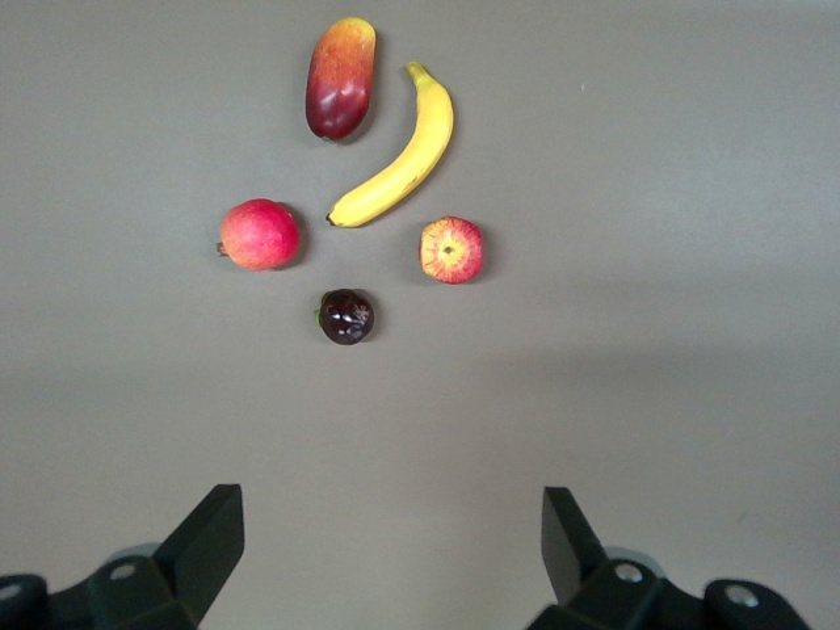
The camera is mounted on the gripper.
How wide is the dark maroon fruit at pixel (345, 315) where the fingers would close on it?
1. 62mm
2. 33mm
1. 62mm
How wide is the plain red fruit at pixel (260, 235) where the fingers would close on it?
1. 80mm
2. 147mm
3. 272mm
1. 80mm
